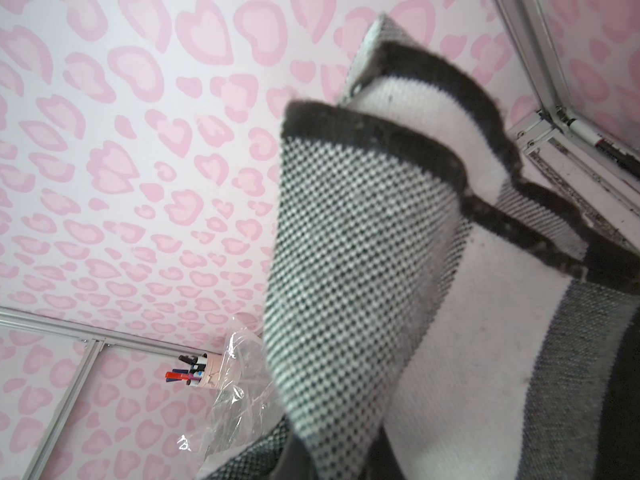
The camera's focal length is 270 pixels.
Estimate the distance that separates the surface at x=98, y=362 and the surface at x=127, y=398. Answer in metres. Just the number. 0.136
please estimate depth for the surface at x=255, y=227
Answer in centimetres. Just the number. 62.8
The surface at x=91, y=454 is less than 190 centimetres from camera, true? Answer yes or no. Yes
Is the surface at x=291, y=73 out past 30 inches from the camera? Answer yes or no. No
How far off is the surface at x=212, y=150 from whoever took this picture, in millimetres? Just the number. 500
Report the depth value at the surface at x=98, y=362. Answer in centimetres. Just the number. 85.7
